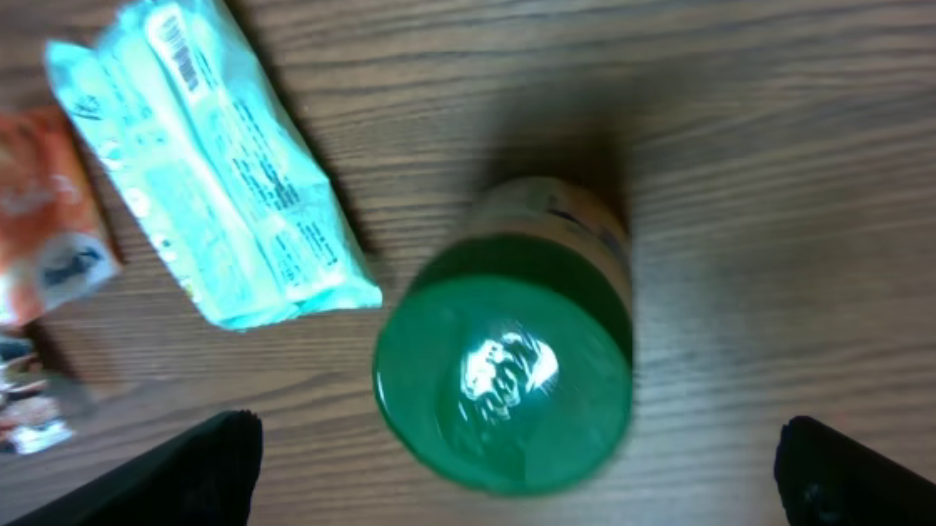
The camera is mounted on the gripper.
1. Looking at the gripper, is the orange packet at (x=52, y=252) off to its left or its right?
For alignment with the orange packet at (x=52, y=252), the direction of travel is left.
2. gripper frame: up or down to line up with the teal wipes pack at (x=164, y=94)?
In gripper coordinates, pointing straight at the teal wipes pack at (x=164, y=94) requires the gripper to move up.
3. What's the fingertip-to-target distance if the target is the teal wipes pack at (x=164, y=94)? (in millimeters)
The teal wipes pack at (x=164, y=94) sits 174 mm from the gripper's fingertips.
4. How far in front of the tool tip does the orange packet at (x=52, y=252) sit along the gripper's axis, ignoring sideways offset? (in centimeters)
For the fingertips to be even with the orange packet at (x=52, y=252), the arm must advance 11.7 cm.
